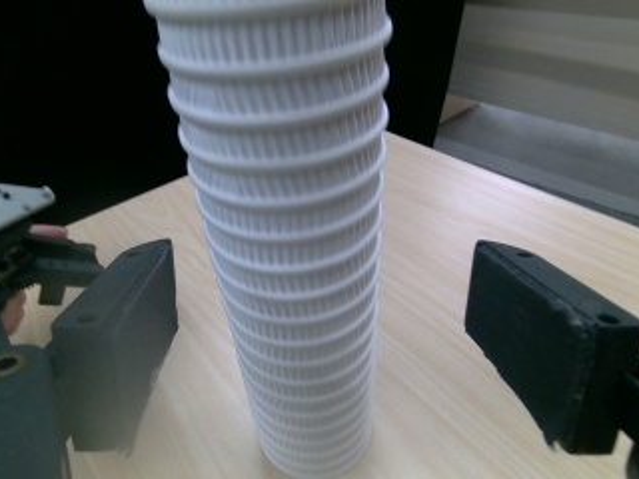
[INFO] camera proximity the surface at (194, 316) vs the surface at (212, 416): surface at (212, 416)
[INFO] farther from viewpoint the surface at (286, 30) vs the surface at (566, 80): surface at (566, 80)
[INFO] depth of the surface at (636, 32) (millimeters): 1316
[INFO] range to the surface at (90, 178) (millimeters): 1098
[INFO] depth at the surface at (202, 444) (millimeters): 296
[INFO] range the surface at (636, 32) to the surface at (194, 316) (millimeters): 1525
